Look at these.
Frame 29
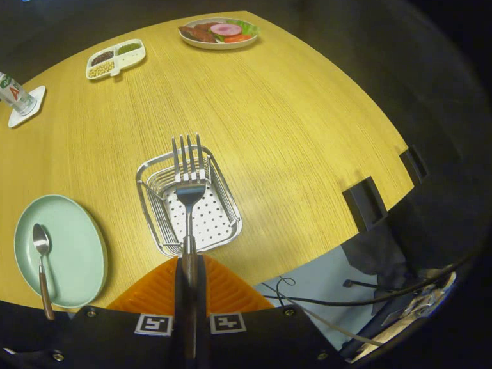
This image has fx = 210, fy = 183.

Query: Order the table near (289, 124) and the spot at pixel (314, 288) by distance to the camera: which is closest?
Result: The table near (289, 124).
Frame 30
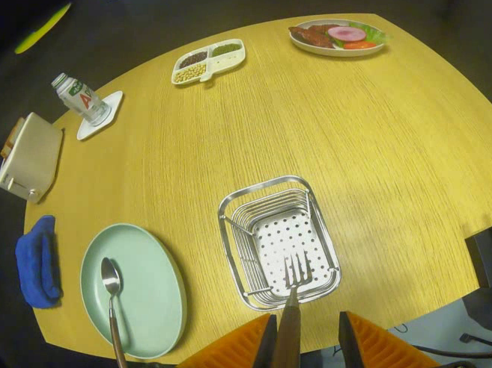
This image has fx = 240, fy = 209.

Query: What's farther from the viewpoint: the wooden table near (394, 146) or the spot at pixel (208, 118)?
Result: The spot at pixel (208, 118).
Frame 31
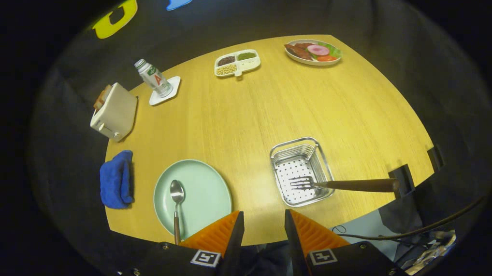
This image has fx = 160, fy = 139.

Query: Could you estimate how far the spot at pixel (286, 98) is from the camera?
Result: 39.2 cm.
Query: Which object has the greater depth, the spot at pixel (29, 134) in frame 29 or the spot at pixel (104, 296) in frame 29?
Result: The spot at pixel (29, 134) in frame 29.
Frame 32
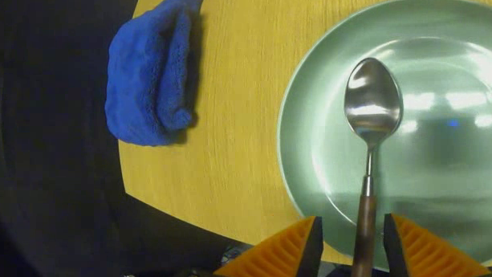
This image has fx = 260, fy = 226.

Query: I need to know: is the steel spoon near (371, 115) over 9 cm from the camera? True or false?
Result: True.
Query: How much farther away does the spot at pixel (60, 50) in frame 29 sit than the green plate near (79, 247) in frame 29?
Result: 9.5 cm.
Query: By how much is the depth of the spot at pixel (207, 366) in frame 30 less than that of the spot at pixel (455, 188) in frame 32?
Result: 5.1 cm.
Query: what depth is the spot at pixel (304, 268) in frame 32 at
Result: 10.3 cm.
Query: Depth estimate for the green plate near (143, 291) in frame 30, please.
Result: 27.4 cm.
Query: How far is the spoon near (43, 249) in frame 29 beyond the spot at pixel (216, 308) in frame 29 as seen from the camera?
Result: 10.7 cm.
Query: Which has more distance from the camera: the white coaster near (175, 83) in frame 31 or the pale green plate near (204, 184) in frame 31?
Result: The white coaster.
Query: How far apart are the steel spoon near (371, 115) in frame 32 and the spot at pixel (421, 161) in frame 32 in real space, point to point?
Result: 4.9 cm.
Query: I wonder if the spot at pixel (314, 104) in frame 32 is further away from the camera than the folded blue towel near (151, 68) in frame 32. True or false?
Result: False.
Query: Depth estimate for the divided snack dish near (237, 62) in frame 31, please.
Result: 50.4 cm.
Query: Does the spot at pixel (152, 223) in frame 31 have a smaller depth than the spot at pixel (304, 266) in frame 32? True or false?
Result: False.
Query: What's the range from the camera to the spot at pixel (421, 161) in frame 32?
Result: 13.9 cm.
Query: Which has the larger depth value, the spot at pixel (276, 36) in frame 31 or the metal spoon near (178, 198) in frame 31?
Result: The spot at pixel (276, 36) in frame 31.
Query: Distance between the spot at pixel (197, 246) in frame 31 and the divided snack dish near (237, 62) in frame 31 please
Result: 58.4 cm.
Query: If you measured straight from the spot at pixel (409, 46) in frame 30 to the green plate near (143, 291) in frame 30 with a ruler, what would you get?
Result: 75.6 cm.
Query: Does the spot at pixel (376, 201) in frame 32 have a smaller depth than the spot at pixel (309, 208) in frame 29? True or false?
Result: True.
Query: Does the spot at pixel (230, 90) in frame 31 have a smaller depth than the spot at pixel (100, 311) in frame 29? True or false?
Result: False.
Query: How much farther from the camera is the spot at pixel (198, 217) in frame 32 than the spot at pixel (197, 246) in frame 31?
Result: 22.1 cm.
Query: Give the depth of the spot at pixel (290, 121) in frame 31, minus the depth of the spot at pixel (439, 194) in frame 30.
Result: 12.6 cm.
